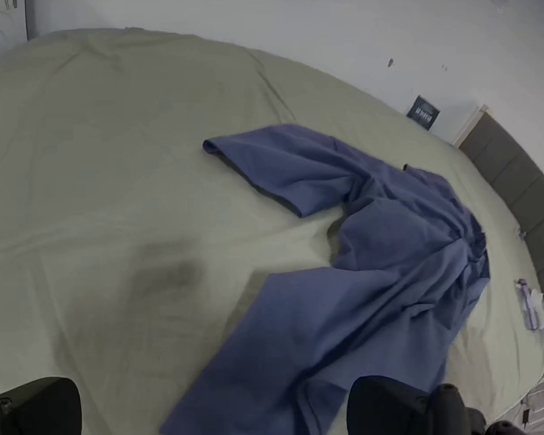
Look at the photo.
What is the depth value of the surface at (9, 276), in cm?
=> 10.3 centimetres
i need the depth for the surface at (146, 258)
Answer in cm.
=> 15.7 centimetres
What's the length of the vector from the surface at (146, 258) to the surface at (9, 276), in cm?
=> 10.6 centimetres
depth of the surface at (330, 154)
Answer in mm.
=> 303 millimetres
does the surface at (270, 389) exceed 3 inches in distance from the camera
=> Yes
